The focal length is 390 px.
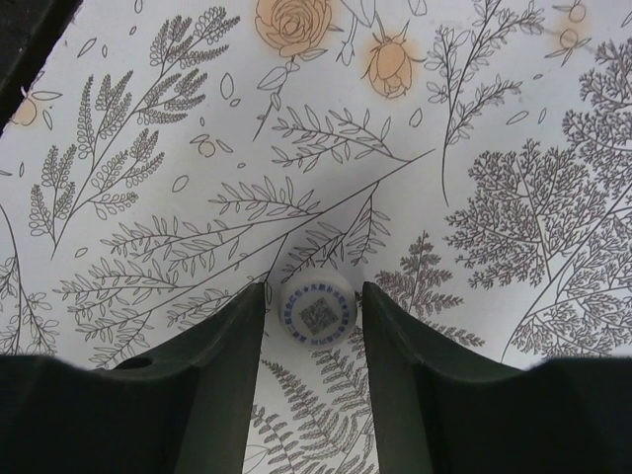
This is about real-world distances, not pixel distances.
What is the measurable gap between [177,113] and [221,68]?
23mm

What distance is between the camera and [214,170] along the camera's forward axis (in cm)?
14.5

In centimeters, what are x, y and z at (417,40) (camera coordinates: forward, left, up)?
(14.0, -3.7, 7.3)

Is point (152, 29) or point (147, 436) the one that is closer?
point (147, 436)

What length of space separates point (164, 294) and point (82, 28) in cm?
10.0

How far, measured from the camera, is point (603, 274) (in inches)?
6.21

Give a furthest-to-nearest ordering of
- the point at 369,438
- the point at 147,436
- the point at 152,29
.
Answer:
the point at 369,438 > the point at 152,29 > the point at 147,436

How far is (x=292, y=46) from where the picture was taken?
0.139 m

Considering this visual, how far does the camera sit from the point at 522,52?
142mm

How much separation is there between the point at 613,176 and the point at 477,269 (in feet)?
0.211

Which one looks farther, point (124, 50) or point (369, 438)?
point (369, 438)

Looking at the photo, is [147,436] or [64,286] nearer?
[147,436]

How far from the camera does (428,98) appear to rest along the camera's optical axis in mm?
143

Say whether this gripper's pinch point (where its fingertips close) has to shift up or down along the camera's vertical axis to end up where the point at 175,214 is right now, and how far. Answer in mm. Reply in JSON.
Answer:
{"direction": "up", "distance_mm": 29}

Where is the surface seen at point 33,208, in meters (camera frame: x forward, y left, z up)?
(0.145, 0.107, 0.012)

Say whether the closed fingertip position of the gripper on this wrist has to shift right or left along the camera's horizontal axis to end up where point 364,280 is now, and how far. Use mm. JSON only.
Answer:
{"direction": "right", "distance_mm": 21}

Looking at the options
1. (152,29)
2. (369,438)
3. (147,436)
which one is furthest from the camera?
(369,438)

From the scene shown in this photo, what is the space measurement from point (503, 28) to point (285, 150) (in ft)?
0.299

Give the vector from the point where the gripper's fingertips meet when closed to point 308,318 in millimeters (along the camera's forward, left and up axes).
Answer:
(-5, 2, -10)

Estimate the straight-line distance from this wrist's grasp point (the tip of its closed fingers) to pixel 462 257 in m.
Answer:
0.061

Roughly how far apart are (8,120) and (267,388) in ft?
0.462

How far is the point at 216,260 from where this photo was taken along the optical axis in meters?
0.151

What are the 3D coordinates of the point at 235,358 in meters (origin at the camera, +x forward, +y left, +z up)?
(0.087, 0.018, -0.027)

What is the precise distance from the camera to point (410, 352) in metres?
0.081

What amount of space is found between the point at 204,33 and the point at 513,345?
0.563 feet

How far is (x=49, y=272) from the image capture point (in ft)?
0.489

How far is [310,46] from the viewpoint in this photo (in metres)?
0.139
